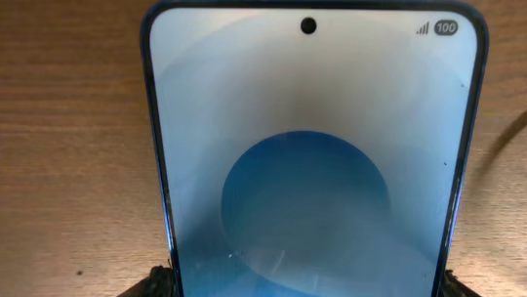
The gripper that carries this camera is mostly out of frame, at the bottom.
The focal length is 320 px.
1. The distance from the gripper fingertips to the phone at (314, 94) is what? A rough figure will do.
6 cm.
